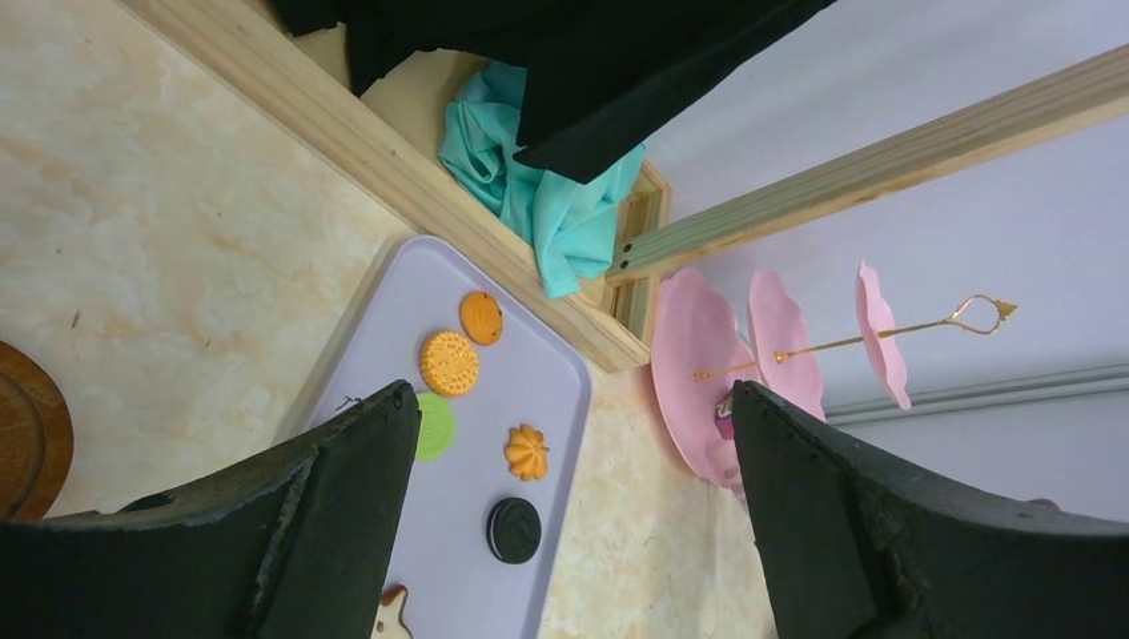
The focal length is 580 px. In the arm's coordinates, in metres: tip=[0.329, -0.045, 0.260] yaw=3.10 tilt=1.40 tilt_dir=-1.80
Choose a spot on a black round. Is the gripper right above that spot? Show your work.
Black round: pixel (515, 519)
Going straight down, the gripper lands at: (226, 492)
Offset right in the image: about 0.194 m
Offset up in the image: about 0.004 m
Image right, in the arm's axes = (cos(yaw), sin(yaw)) = (cos(3.10), sin(3.10)) = (-0.999, 0.042)
Image up, in the arm's axes = (-sin(yaw), cos(yaw)) = (-0.042, -0.999)
Move = offset right * image right + offset up * image up = 0.194 * (-0.999, 0.042) + 0.004 * (-0.042, -0.999) = (-0.194, 0.004) m
Goal = tip + move = (0.329, -0.045) + (-0.194, 0.004) = (0.135, -0.041) m
Distance to move = sqrt((-0.194)^2 + 0.004^2) = 0.194 m
Lined up (within 0.02 m)? 0.194 >= 0.02, so no
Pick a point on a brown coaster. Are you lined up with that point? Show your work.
Brown coaster: pixel (36, 438)
Going straight down, the gripper lands at: (226, 492)
Offset right in the image: about -0.082 m
Offset up in the image: about 0.012 m
Image right, in the arm's axes = (cos(yaw), sin(yaw)) = (cos(3.10), sin(3.10)) = (-0.999, 0.042)
Image up, in the arm's axes = (-sin(yaw), cos(yaw)) = (-0.042, -0.999)
Move = offset right * image right + offset up * image up = -0.082 * (-0.999, 0.042) + 0.012 * (-0.042, -0.999) = (0.081, -0.015) m
Goal = tip + move = (0.329, -0.045) + (0.081, -0.015) = (0.410, -0.060) m
Distance to move = sqrt(0.081^2 + (-0.015)^2) = 0.082 m
Lined up (within 0.02 m)? 0.082 >= 0.02, so no
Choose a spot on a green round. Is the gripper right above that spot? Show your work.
Green round: pixel (437, 422)
Going straight down, the gripper lands at: (226, 492)
Offset right in the image: about 0.118 m
Offset up in the image: about 0.061 m
Image right, in the arm's axes = (cos(yaw), sin(yaw)) = (cos(3.10), sin(3.10)) = (-0.999, 0.042)
Image up, in the arm's axes = (-sin(yaw), cos(yaw)) = (-0.042, -0.999)
Move = offset right * image right + offset up * image up = 0.118 * (-0.999, 0.042) + 0.061 * (-0.042, -0.999) = (-0.120, -0.056) m
Goal = tip + move = (0.329, -0.045) + (-0.120, -0.056) = (0.209, -0.101) m
Distance to move = sqrt((-0.120)^2 + (-0.056)^2) = 0.132 m
Lined up (within 0.02 m)? 0.132 >= 0.02, so no
